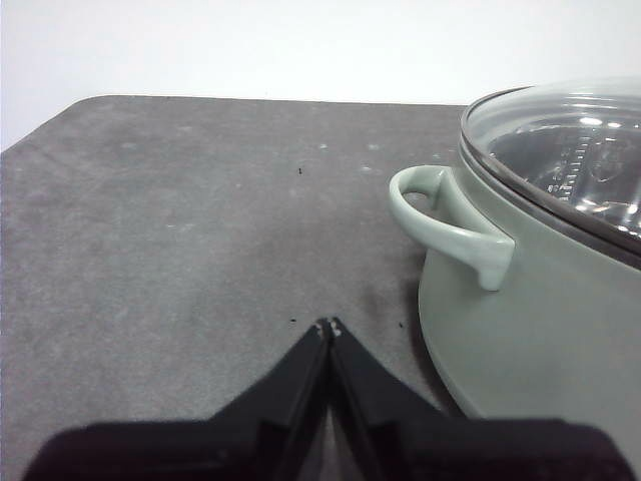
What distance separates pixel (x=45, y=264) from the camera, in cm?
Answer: Roughly 35.2 cm from the viewpoint.
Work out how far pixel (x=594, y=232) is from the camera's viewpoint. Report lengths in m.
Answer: Estimated at 0.166 m.
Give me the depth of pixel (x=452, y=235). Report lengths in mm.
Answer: Looks like 201 mm.
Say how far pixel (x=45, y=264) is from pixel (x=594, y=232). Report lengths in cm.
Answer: Just about 36.6 cm.
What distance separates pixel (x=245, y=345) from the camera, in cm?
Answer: Around 29.1 cm.
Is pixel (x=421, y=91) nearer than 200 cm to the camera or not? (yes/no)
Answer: Yes
